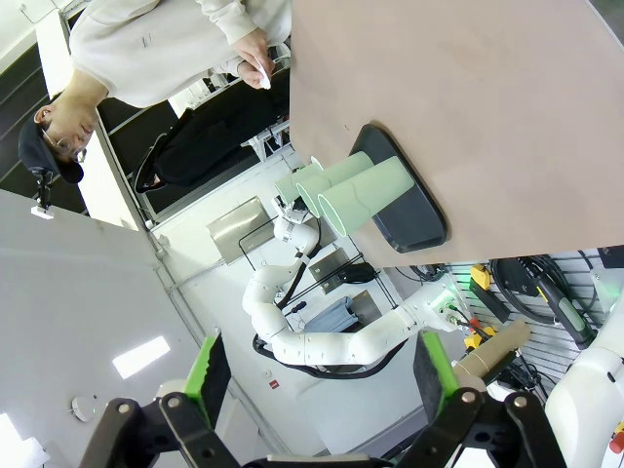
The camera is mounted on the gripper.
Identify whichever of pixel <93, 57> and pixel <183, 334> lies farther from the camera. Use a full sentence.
Out of pixel <93, 57> and pixel <183, 334>, the one further from the camera is pixel <183, 334>.
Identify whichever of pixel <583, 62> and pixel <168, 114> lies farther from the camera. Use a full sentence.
Out of pixel <583, 62> and pixel <168, 114>, the one further from the camera is pixel <168, 114>.
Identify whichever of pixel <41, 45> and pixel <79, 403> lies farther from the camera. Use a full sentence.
Out of pixel <41, 45> and pixel <79, 403>, the one further from the camera is pixel <41, 45>.
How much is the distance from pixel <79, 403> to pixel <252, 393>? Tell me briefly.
Going straight from pixel <79, 403> to pixel <252, 393> covers 2.9 metres.
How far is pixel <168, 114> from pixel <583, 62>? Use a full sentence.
The vector from pixel <168, 114> to pixel <583, 62> has a length of 4.7 metres.
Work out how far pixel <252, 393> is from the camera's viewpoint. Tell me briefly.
The picture puts pixel <252, 393> at a depth of 4.2 metres.
